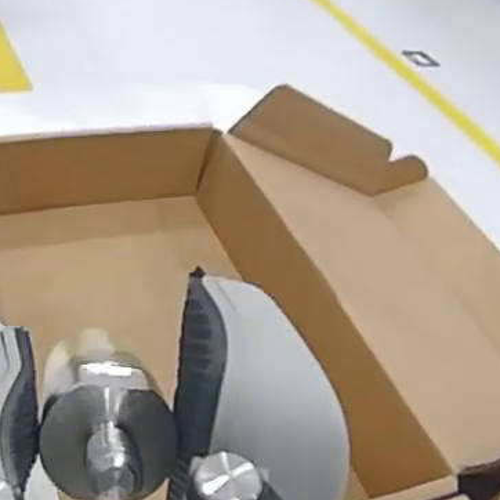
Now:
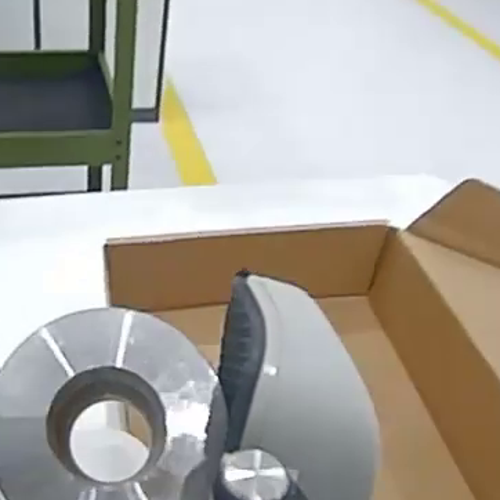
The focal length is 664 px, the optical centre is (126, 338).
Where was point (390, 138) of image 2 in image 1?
[201, 58]
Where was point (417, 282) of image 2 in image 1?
[240, 178]
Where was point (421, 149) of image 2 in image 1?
[225, 64]
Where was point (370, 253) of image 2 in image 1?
[198, 154]
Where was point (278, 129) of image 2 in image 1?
[93, 45]
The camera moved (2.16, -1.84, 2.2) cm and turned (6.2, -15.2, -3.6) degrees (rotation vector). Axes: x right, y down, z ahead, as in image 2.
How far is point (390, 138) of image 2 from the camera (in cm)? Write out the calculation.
Same point in image 1: (201, 58)
Lens distortion: too large to triangulate
Depth ≈ 201.0 cm
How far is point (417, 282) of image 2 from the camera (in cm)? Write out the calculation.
Same point in image 1: (240, 178)
Lens distortion: too large to triangulate
Depth ≈ 44.5 cm
